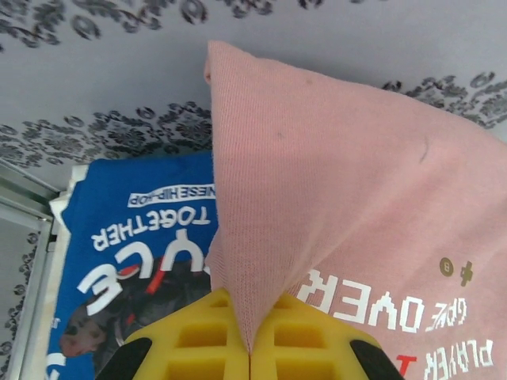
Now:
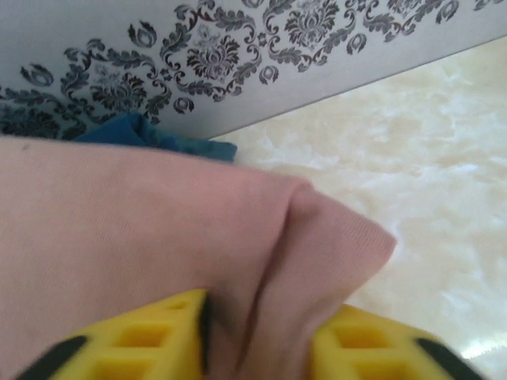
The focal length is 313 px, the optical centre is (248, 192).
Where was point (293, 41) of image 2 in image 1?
[481, 111]
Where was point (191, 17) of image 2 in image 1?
[430, 85]
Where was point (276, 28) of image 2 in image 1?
[477, 101]
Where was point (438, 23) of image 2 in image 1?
out of view
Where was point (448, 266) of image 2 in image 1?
out of view
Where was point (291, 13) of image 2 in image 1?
[496, 95]
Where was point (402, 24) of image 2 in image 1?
out of view
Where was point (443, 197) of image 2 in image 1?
out of view
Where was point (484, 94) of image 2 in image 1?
out of view
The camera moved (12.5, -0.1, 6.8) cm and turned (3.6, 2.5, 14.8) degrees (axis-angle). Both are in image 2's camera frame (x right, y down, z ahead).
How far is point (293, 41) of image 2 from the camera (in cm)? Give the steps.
In image 1: (481, 111)
Lens distortion: small
Without the rotation = (481, 111) rotated by (-3.6, -2.5, -14.8) degrees = (432, 81)
Disparity in x = 432 − 293 = 139 px
Pixels from centre = 432 − 248 = 184 px
Depth = (focal length × move right − pixels from centre × move ahead) / disparity = (313 × 12.5 − 184 × 6.8) / 139 = (3912.5 − 1251.2) / 139 = 2661.3 / 139 = 19.1 cm
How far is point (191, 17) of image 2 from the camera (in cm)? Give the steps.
In image 1: (430, 85)
Lens distortion: small
Without the rotation = (430, 85) rotated by (-3.6, -2.5, -14.8) degrees = (379, 69)
Disparity in x = 379 − 191 = 188 px
Pixels from centre = 379 − 248 = 131 px
Depth = (focal length × move right − pixels from centre × move ahead) / disparity = (313 × 12.5 − 131 × 6.8) / 188 = (3912.5 − 890.8) / 188 = 3021.7 / 188 = 16.1 cm
